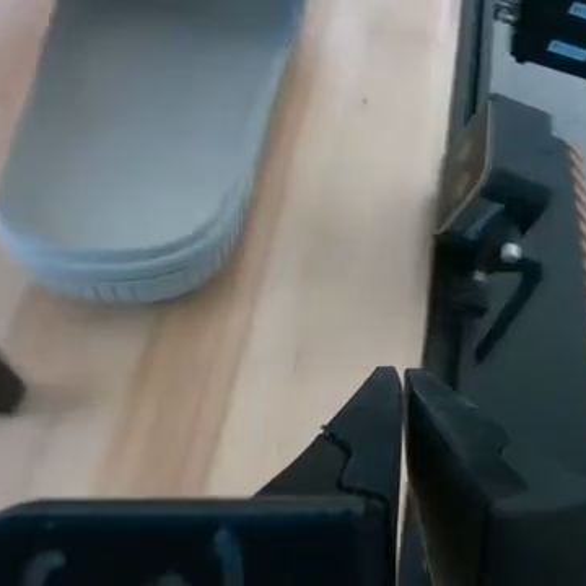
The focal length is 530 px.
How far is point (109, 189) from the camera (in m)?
0.18
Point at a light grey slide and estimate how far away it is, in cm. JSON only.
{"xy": [122, 204], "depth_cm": 17.8}
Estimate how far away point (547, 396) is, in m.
0.20
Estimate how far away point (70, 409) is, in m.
0.17
